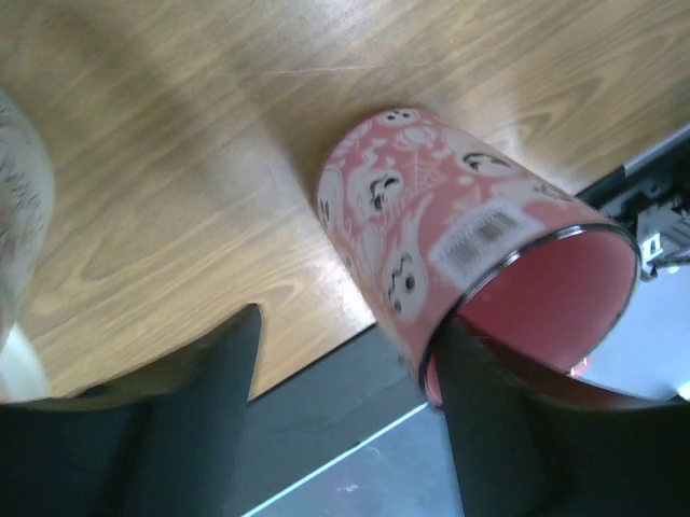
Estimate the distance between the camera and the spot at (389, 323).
Roughly 5.6 inches

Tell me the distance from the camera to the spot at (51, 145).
Roughly 6.4 inches

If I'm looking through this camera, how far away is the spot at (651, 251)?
Roughly 13.4 inches

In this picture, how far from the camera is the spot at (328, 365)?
Roughly 11.5 inches

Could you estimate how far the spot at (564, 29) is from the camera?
Roughly 8.3 inches

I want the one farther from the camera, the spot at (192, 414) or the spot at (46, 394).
The spot at (46, 394)

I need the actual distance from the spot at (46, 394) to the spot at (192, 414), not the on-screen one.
Roughly 7.8 inches

